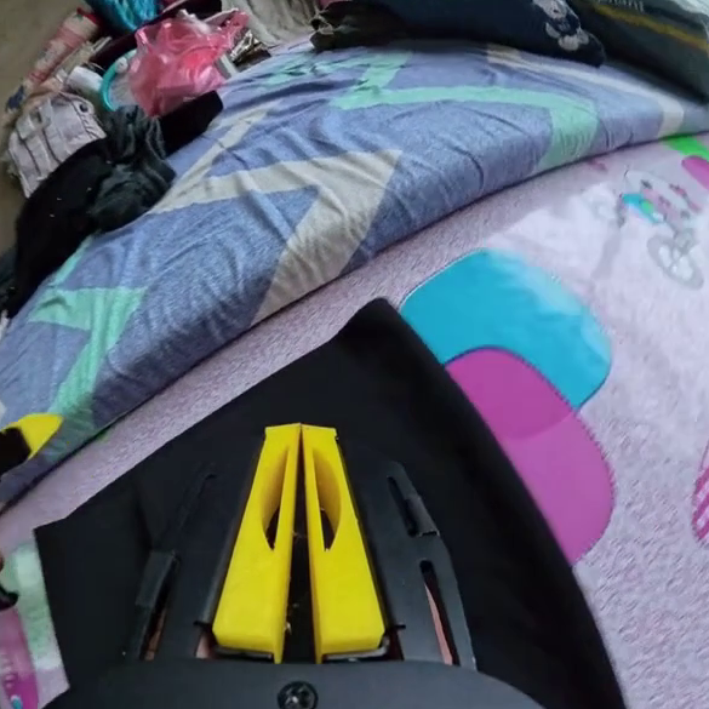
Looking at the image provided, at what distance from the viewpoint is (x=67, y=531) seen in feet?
0.667

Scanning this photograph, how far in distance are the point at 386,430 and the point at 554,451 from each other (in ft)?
0.332

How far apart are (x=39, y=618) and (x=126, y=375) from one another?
0.278 metres

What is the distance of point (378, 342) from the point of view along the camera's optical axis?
232 mm

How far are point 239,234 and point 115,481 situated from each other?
23.9cm

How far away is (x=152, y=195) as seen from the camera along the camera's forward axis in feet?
1.207

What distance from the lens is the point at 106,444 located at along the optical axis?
0.256m

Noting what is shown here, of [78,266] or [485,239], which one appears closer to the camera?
[485,239]

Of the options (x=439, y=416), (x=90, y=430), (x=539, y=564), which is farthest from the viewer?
(x=90, y=430)

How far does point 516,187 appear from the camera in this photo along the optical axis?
29.4 cm

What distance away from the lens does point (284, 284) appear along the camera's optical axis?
0.841 feet

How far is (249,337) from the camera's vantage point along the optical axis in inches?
10.81

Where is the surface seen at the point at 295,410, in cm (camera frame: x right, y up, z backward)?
(-4.0, -3.7, -22.5)

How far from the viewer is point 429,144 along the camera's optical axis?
278mm

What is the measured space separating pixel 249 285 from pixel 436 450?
17.2 centimetres

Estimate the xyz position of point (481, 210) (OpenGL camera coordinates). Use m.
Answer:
(0.113, 0.129, -0.287)

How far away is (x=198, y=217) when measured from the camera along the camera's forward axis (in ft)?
1.031

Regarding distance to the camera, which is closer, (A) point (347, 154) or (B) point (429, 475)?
(B) point (429, 475)

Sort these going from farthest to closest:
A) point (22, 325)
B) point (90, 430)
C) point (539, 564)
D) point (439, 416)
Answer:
1. point (22, 325)
2. point (90, 430)
3. point (439, 416)
4. point (539, 564)

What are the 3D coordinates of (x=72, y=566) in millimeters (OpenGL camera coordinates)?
(-241, -172, -185)

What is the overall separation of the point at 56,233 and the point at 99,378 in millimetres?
363

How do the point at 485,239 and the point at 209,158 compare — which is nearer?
the point at 485,239

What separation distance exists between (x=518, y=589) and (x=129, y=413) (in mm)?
333
